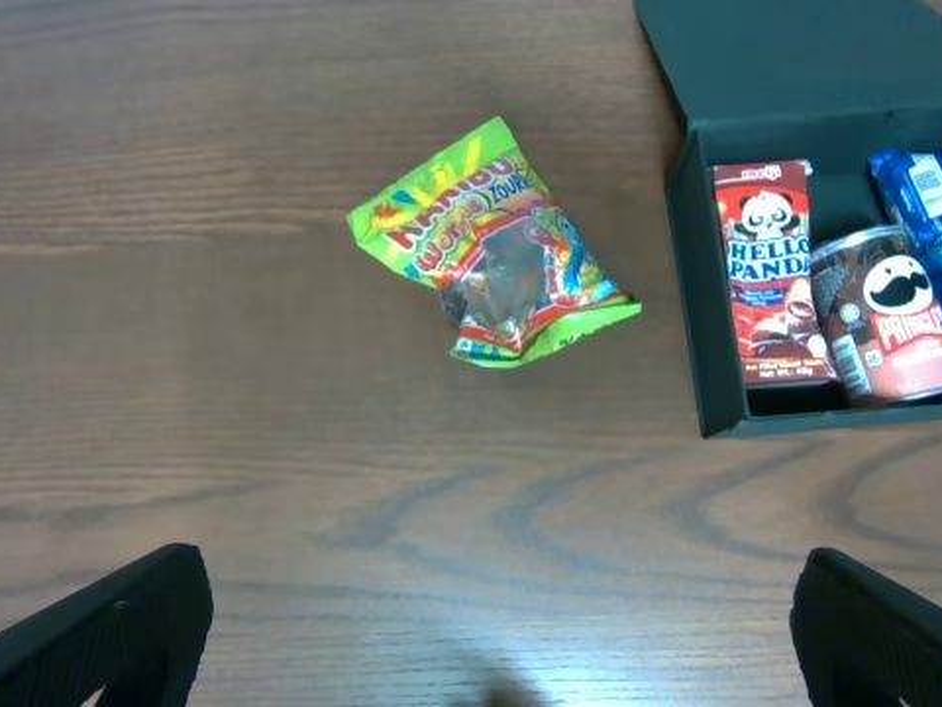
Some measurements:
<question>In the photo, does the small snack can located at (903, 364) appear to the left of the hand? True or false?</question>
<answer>false</answer>
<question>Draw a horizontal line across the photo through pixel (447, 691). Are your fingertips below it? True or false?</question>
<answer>false</answer>
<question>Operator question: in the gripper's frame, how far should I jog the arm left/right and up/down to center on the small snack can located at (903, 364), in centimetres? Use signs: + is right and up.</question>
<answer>22.8, -8.8</answer>
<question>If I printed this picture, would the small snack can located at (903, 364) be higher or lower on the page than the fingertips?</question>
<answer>higher</answer>
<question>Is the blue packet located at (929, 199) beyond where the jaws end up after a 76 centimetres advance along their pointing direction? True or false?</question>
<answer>false</answer>
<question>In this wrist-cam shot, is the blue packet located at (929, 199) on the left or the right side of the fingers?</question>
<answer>right</answer>
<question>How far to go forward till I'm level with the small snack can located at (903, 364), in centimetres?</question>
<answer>24.4</answer>
